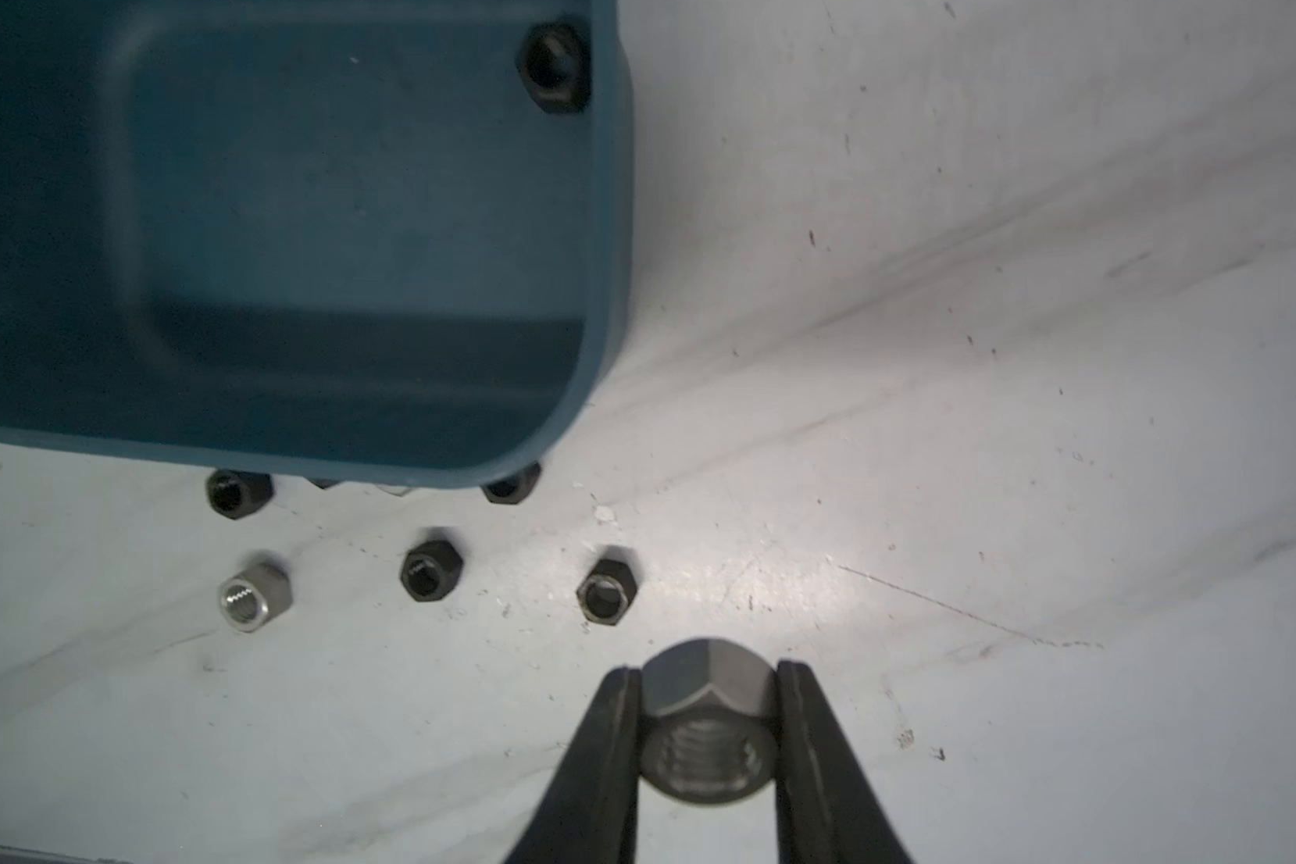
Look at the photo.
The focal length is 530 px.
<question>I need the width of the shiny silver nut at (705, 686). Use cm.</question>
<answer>roughly 2.1 centimeters</answer>
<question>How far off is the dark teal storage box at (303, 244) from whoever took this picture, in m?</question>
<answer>roughly 0.211 meters</answer>
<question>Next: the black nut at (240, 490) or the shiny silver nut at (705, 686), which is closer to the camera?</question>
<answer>the shiny silver nut</answer>
